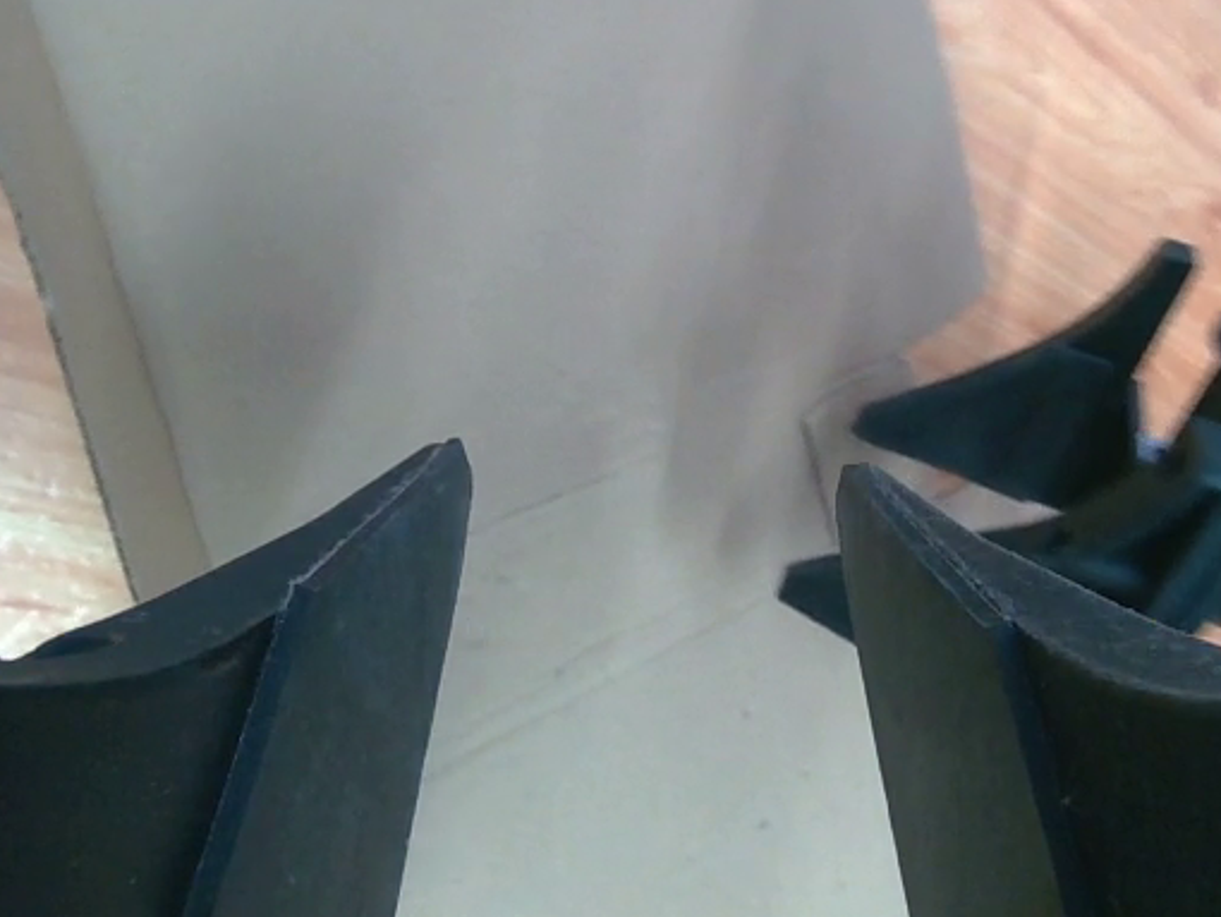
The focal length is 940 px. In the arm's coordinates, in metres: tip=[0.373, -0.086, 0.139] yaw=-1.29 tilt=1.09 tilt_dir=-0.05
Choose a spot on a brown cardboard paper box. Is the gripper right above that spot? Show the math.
Brown cardboard paper box: at (417, 108)
Going straight down, the gripper lands at: (405, 468)
Gap right in the image ~ -0.003 m
Gap up in the image ~ 0.101 m
Image right, in the arm's axes = (cos(yaw), sin(yaw)) = (cos(-1.29), sin(-1.29)) = (0.277, -0.961)
Image up, in the arm's axes = (-sin(yaw), cos(yaw)) = (0.961, 0.277)
Move = gap right * image right + gap up * image up = -0.003 * (0.277, -0.961) + 0.101 * (0.961, 0.277) = (0.096, 0.031) m
Goal = tip + move = (0.373, -0.086) + (0.096, 0.031) = (0.469, -0.055) m
Distance to move = sqrt(0.096**2 + 0.031**2) = 0.101 m
Lined up (within 0.02 m)? 0.101 >= 0.02, so no
